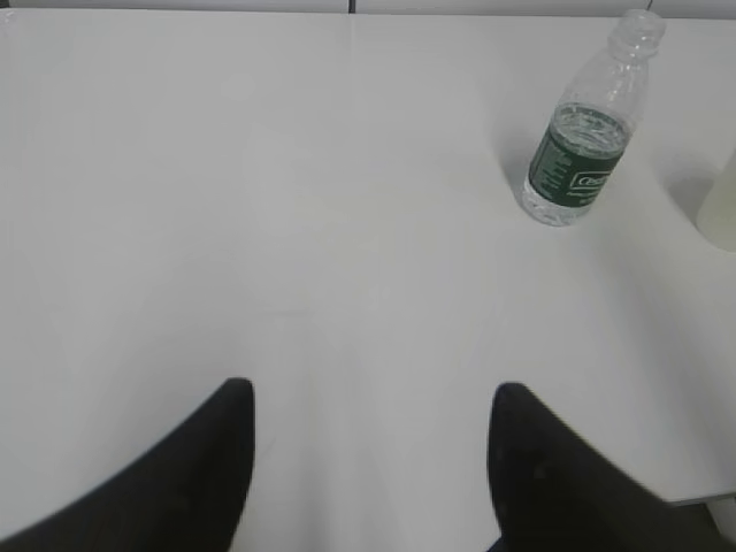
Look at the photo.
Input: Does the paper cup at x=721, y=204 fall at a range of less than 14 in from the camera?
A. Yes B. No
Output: B
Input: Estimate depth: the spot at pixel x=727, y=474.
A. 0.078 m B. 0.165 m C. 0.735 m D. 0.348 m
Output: D
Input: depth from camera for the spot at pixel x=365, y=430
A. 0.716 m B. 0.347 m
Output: B
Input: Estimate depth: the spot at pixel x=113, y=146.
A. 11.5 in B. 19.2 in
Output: B
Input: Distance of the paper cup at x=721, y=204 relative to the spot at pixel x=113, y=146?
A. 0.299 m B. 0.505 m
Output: B
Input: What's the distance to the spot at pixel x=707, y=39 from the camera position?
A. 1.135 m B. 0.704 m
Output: B
